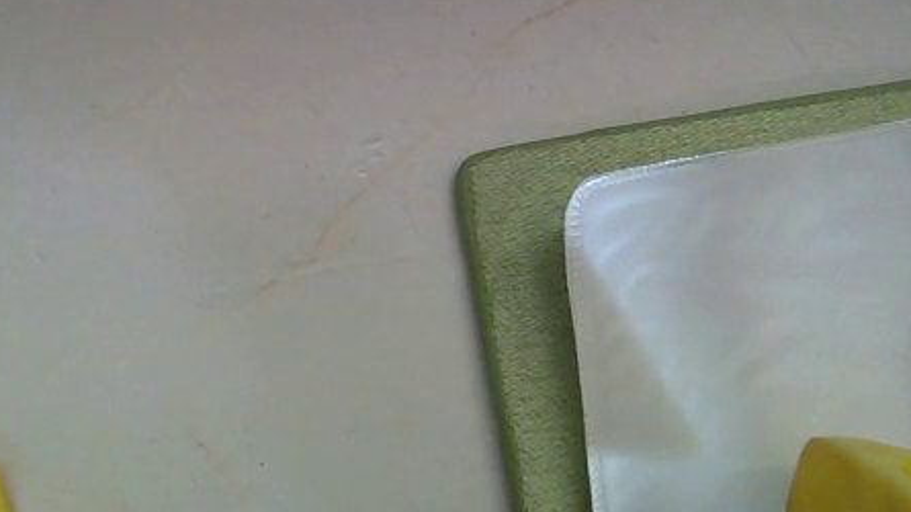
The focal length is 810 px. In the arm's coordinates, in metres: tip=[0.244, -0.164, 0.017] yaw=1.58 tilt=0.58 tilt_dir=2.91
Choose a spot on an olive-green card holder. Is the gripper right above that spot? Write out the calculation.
Olive-green card holder: at (504, 369)
Going straight down, the gripper lands at: (378, 472)
Offset right in the image: about 0.016 m
Offset up in the image: about 0.012 m
Image right, in the arm's axes = (cos(yaw), sin(yaw)) = (cos(1.58), sin(1.58)) = (-0.009, 1.000)
Image up, in the arm's axes = (-sin(yaw), cos(yaw)) = (-1.000, -0.009)
Move = offset right * image right + offset up * image up = 0.016 * (-0.009, 1.000) + 0.012 * (-1.000, -0.009) = (-0.012, 0.016) m
Target = tip + move = (0.244, -0.164) + (-0.012, 0.016) = (0.232, -0.148) m
Distance to move = sqrt((-0.012)^2 + 0.016^2) = 0.02000 m
Lined up (within 0.02 m)? 0.02000 >= 0.02, so no
